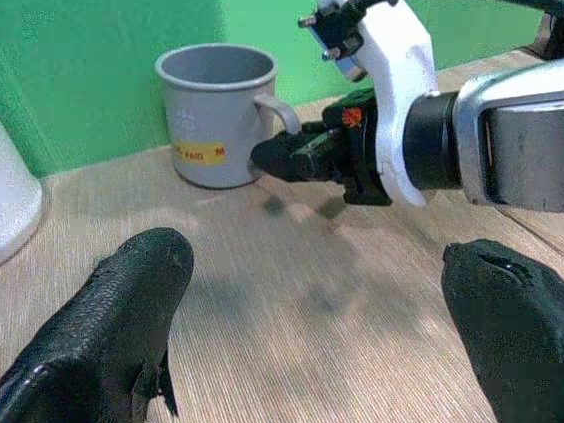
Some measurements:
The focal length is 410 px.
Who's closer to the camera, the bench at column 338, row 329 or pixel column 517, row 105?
pixel column 517, row 105
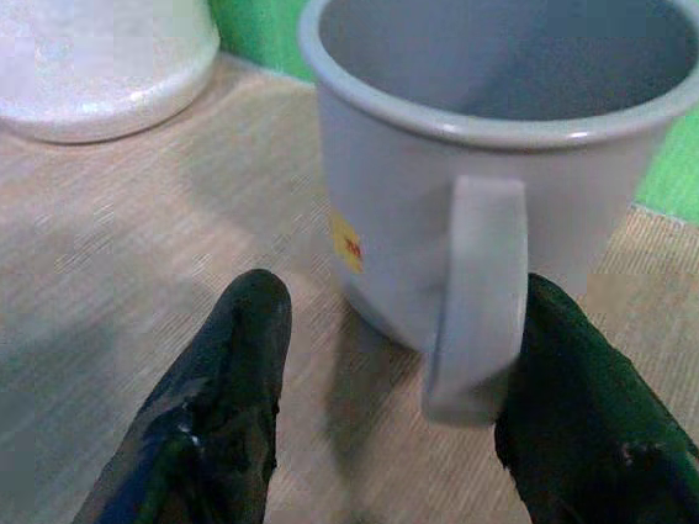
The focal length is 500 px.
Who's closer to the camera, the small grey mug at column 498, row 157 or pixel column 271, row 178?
the small grey mug at column 498, row 157
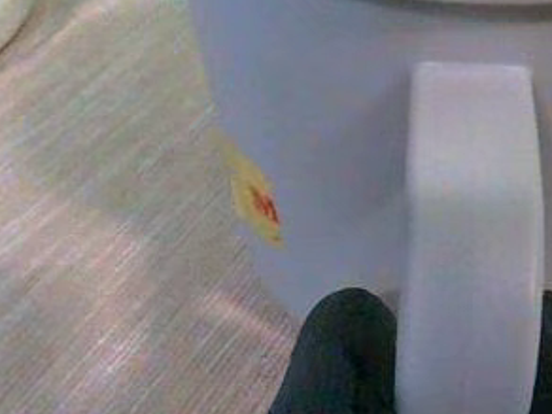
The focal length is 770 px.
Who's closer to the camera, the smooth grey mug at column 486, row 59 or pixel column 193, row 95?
the smooth grey mug at column 486, row 59
